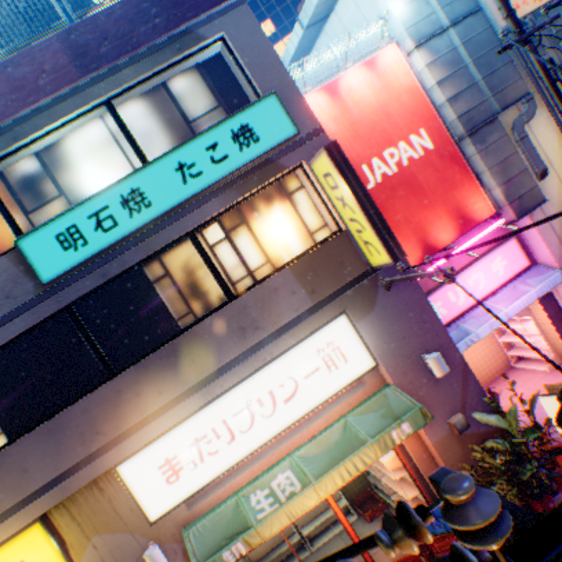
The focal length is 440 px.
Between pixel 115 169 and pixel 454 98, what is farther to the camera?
pixel 454 98

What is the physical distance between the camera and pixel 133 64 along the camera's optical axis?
8537 mm

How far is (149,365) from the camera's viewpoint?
809 cm

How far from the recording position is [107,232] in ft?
26.4

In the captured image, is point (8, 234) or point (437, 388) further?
point (437, 388)

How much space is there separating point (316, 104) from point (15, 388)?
30.5 feet

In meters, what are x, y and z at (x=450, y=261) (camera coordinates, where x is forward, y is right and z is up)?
(12.54, 4.49, 0.48)

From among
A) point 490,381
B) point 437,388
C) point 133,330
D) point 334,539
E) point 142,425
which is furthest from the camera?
point 490,381

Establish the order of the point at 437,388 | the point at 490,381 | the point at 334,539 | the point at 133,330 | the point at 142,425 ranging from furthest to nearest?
1. the point at 490,381
2. the point at 334,539
3. the point at 437,388
4. the point at 133,330
5. the point at 142,425

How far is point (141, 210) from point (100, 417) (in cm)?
397

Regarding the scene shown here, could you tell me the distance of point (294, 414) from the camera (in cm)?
882

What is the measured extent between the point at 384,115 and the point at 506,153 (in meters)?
3.25

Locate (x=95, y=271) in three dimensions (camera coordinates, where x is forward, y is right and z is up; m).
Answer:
(8.00, -3.50, 0.18)

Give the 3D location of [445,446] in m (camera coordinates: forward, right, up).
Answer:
(9.44, 3.36, -3.46)

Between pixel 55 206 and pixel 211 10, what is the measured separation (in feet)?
16.4

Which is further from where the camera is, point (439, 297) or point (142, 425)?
point (439, 297)

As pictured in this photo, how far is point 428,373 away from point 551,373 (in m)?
6.10

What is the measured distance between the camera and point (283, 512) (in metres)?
7.76

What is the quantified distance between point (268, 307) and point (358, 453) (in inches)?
126

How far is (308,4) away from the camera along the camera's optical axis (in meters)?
14.0

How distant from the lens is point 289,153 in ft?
30.1

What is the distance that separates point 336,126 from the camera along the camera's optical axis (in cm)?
1121

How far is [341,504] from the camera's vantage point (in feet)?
38.6
